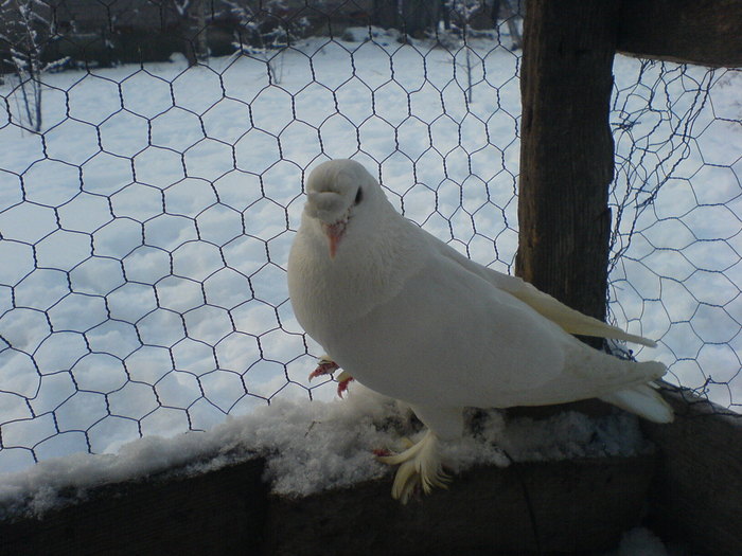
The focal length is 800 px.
Looking at this photo, what's the depth of the white pigeon at x=441, y=322? [cm]

Around 56.9 centimeters.

Guess how far the point at x=570, y=164 is from the lens. [cm]

Around 64.8 centimeters.

Find the depth of the point at x=386, y=281. [cm]

Around 56.4 centimeters.

